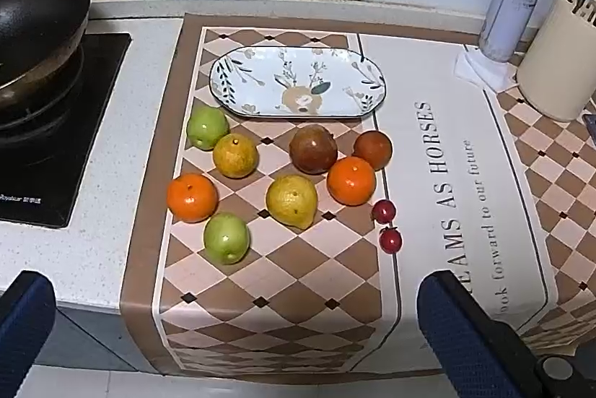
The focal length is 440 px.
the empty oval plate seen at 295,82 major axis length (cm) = 29
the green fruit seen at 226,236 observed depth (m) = 0.50
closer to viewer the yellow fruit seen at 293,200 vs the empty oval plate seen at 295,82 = yellow fruit
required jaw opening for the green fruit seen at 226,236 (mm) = 55
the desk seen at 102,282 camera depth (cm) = 51
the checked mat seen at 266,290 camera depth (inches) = 20
